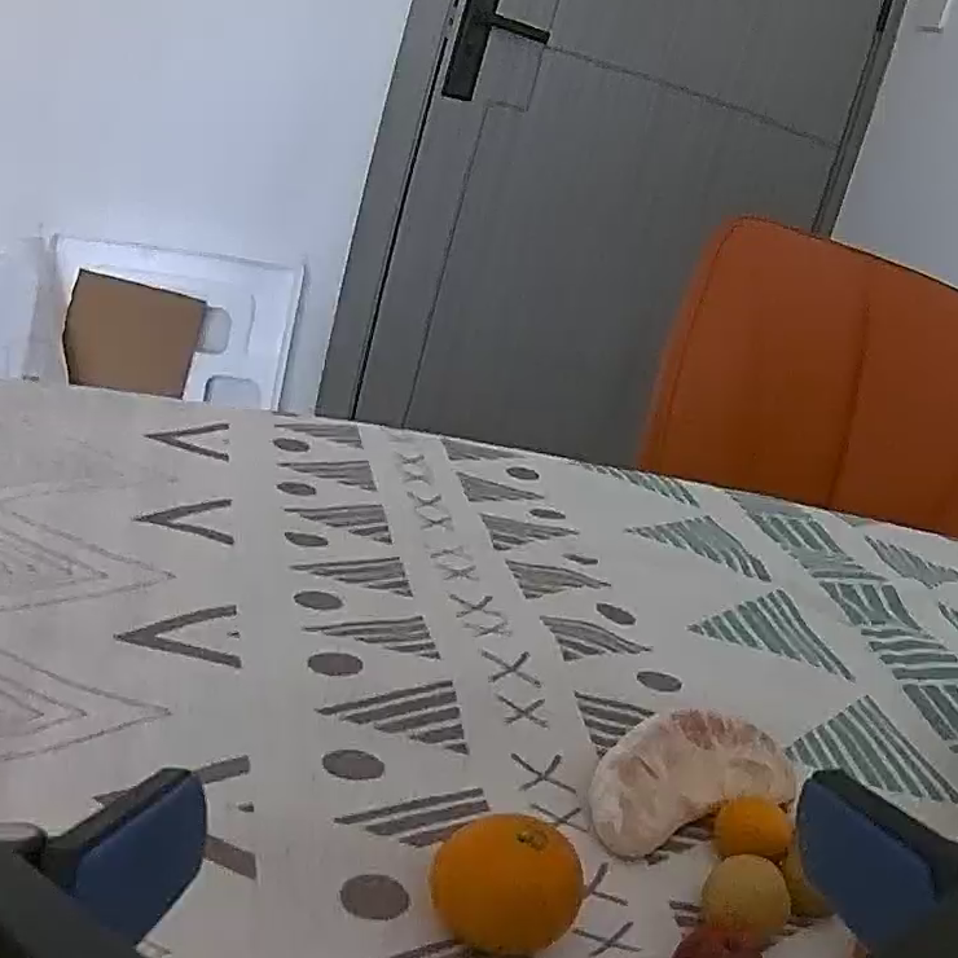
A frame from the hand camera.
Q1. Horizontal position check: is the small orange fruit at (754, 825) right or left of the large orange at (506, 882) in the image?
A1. right

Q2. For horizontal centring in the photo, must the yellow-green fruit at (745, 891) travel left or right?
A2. left

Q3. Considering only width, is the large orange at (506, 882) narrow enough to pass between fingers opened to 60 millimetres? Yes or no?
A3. yes

